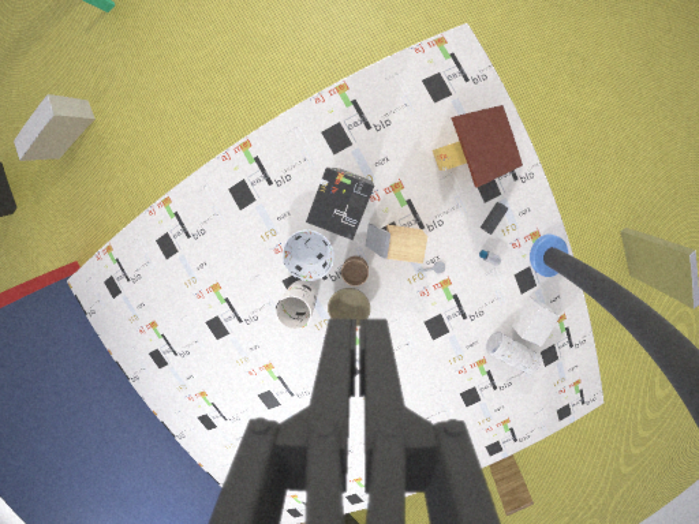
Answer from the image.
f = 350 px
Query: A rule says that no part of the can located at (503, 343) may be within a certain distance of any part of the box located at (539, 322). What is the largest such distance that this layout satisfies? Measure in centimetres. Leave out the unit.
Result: 2.0
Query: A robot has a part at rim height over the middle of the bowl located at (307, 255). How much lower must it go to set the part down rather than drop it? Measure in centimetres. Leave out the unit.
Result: 3.7
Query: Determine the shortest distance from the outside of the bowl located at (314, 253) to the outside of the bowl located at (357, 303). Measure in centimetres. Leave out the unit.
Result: 4.1
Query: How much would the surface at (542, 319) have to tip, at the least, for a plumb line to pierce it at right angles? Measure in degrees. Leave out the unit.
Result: 1
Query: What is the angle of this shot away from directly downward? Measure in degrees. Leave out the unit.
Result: 15
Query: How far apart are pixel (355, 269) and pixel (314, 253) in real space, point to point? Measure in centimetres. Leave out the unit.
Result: 8.7
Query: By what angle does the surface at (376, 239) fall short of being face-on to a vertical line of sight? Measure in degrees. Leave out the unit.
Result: 69
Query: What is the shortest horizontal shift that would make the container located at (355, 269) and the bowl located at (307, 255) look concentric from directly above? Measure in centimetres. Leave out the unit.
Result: 9.5
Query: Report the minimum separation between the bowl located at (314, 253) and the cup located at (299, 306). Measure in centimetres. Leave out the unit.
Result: 1.2
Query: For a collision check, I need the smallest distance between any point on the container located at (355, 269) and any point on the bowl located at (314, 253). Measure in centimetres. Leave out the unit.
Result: 2.1
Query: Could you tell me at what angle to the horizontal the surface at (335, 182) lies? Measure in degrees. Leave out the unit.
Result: 0
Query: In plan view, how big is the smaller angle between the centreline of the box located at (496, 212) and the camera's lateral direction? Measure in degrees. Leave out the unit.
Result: 58
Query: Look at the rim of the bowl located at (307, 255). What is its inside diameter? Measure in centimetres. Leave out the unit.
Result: 9.5
